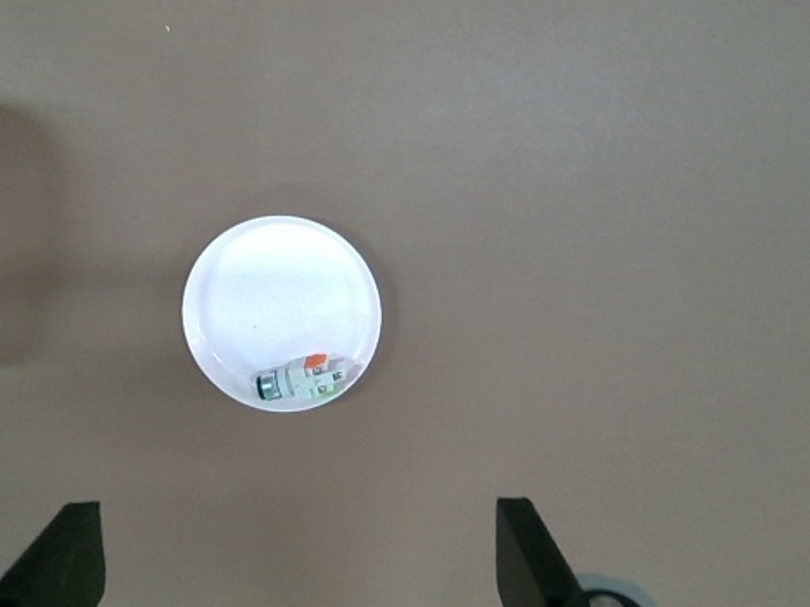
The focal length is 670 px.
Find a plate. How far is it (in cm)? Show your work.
Location: (280, 293)
Edge pixels: (183, 313), (380, 313)
Size in the image = 380 − 183 = 197 px
Actual size ≈ 18.3 cm
Distance = focal length × actual size / size in the image = 670 × 18.3 / 197 = 62.2 cm
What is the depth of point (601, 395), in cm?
62.3
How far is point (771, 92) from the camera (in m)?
0.574
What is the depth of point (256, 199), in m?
0.620
